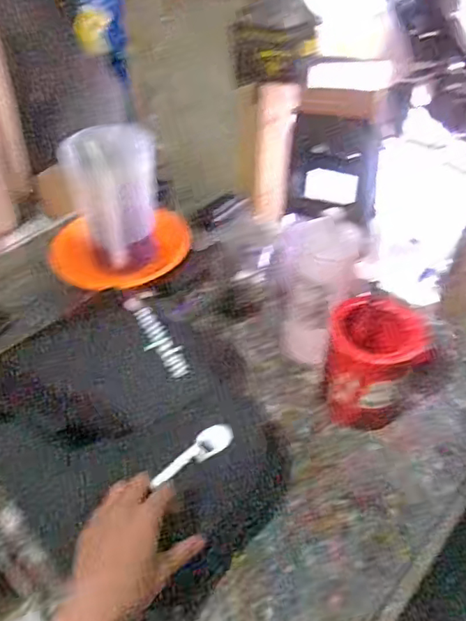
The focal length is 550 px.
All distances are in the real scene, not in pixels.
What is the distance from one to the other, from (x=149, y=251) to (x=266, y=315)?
22.0cm

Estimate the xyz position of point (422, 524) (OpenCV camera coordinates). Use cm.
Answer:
(22.1, 24.8, 67.0)

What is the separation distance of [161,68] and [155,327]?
70.9 centimetres

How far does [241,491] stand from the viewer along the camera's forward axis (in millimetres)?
650

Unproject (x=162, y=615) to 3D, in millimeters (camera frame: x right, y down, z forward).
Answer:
(-70, 297, 562)

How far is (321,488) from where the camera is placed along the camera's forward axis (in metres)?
0.683

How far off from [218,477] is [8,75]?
1.934m

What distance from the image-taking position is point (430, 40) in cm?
228.0

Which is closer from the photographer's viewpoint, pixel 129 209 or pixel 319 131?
pixel 129 209

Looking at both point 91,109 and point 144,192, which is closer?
point 144,192

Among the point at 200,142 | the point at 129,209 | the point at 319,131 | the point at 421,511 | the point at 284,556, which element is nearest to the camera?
the point at 284,556

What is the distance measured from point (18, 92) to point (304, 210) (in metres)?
1.228

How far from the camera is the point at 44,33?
1975mm

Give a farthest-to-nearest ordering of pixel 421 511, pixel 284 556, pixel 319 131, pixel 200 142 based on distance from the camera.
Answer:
pixel 319 131
pixel 200 142
pixel 421 511
pixel 284 556

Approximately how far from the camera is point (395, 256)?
2.271m

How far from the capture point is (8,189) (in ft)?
6.973

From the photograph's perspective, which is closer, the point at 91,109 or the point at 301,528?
the point at 301,528

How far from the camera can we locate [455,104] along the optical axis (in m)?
2.376

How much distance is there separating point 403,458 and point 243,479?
207mm

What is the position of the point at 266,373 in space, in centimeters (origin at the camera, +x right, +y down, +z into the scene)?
(4.5, 8.6, 77.4)

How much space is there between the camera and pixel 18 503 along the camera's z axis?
63.6cm

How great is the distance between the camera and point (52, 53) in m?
2.026

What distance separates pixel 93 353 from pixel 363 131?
1.586 m
